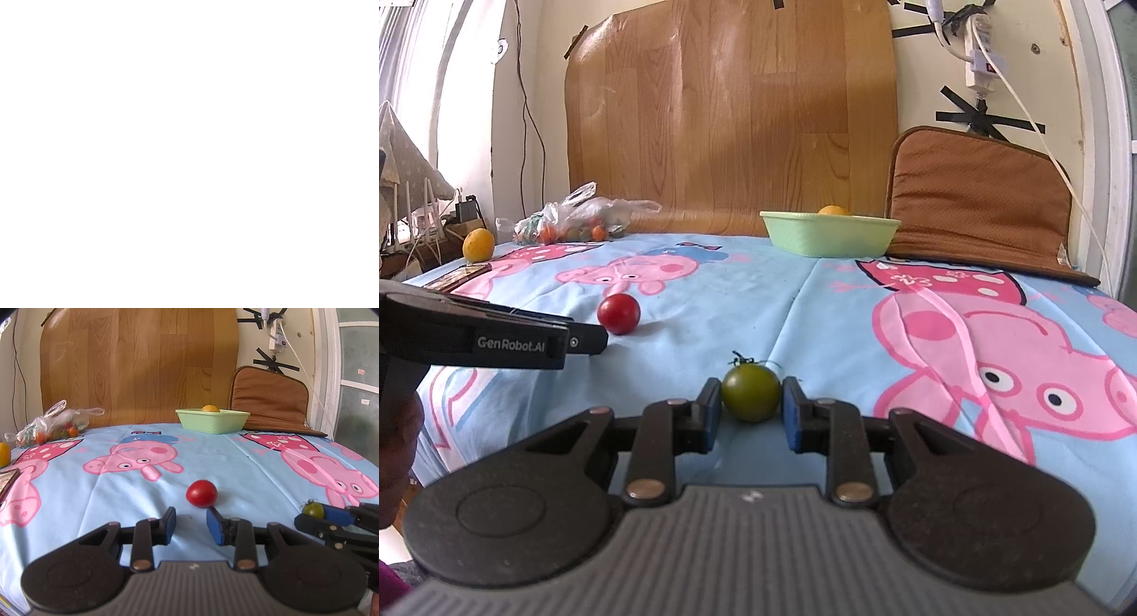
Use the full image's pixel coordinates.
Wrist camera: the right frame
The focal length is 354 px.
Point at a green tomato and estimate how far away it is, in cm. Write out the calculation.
Position in the image: (751, 394)
Edge pixels: (740, 421), (762, 361)
Apparent size = √((762 − 740)² + (421 − 361)²) = 64 px
Physical size ≈ 2.5 cm
Depth = focal length × physical size ÷ apparent size = 354 × 2.5 ÷ 64 = 13.8 cm
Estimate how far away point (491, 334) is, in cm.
10.5
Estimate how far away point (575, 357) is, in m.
0.20
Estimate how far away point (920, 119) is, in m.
0.52
